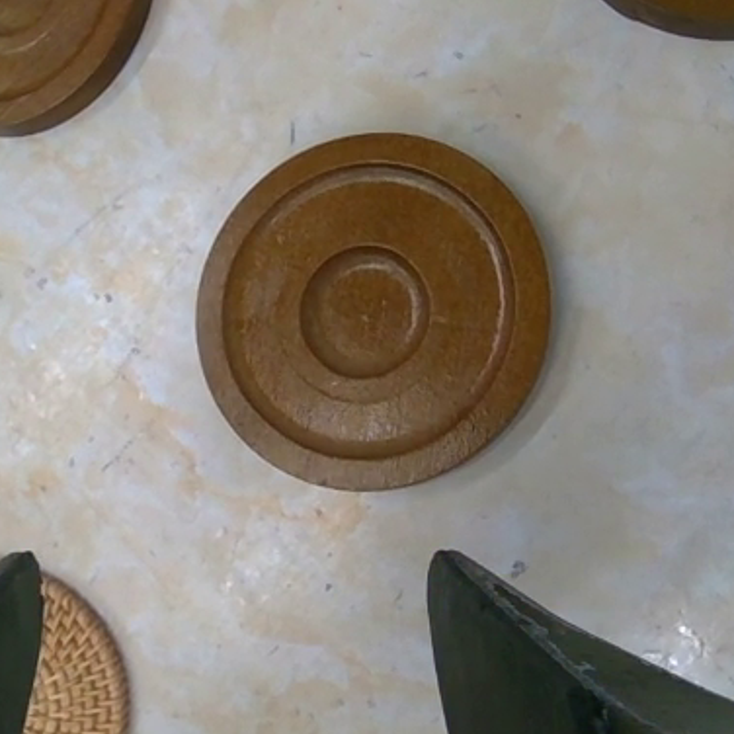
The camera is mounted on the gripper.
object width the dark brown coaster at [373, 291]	10.8 centimeters
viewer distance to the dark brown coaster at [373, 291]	26.3 centimeters
